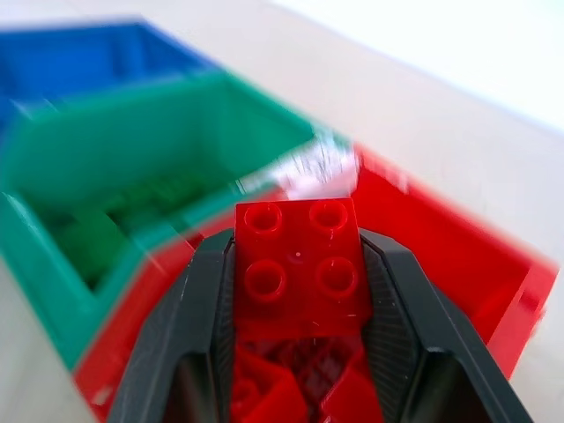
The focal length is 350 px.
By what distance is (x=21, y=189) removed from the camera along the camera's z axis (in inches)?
7.45

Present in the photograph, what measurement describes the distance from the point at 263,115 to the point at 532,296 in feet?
0.588

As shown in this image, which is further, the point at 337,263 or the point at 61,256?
the point at 61,256

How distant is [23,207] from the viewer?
0.179m

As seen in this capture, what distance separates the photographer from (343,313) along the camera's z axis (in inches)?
2.96

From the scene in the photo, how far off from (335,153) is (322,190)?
32 mm

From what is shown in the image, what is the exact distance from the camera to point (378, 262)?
0.239 feet

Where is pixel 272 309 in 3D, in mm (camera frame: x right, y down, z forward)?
(-1, 22, 77)

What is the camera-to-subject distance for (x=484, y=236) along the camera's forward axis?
0.172 meters

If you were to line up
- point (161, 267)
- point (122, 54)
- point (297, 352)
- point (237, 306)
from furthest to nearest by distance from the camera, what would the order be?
point (122, 54) → point (297, 352) → point (161, 267) → point (237, 306)

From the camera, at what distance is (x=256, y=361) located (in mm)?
143

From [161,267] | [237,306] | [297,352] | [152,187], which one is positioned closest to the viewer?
[237,306]

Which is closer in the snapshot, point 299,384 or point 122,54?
point 299,384

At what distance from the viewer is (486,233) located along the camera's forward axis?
0.173 metres

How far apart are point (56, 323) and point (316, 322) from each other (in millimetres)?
135

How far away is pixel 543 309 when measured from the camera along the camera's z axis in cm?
14.2

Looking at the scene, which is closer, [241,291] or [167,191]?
[241,291]

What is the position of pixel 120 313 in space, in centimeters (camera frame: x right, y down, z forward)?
(-6.0, 4.0, 13.3)

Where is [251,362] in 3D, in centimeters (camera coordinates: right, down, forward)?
(-1.0, 6.4, 14.4)

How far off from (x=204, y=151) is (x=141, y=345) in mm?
222

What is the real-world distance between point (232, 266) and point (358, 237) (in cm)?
3.1

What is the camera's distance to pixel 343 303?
0.076 meters

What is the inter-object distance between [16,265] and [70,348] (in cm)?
5.8
